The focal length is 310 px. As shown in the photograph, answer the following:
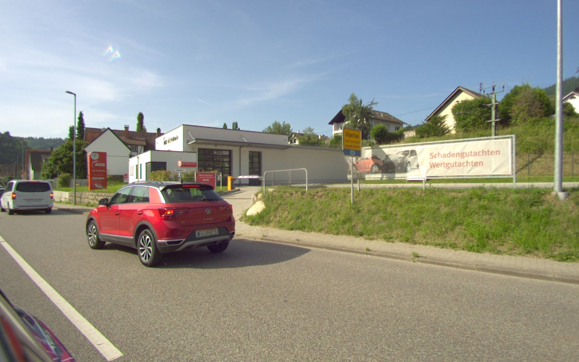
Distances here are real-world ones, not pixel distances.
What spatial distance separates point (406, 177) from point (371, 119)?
5584 cm

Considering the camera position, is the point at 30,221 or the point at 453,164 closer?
the point at 453,164

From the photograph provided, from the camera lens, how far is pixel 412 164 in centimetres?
877

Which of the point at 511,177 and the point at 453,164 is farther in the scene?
the point at 453,164

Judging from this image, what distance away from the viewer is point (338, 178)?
10153mm

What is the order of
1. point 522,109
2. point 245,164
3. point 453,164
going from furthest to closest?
point 522,109 → point 245,164 → point 453,164

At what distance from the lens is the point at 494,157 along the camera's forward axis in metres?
7.62

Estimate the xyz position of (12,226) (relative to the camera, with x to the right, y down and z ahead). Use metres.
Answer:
(-11.02, 1.75, 12.11)

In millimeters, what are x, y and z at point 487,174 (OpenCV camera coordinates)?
(4913, -148, 7678)

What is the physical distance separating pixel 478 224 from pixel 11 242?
1185 cm

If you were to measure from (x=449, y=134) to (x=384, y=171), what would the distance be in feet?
135

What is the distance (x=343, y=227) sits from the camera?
847 cm

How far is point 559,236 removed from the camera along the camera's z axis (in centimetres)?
582

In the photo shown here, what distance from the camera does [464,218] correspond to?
7086mm

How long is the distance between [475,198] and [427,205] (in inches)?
42.8

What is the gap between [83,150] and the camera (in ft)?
156

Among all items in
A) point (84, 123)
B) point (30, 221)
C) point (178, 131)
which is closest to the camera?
point (30, 221)

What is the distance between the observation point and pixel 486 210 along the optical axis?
701 centimetres

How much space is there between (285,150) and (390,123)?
43.4 meters

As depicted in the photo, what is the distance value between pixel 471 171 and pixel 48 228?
1409cm

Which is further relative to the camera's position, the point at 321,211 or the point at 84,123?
the point at 84,123

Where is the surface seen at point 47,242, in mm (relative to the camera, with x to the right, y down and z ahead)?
(-6573, 1628, 8286)

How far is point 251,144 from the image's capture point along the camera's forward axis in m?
35.7
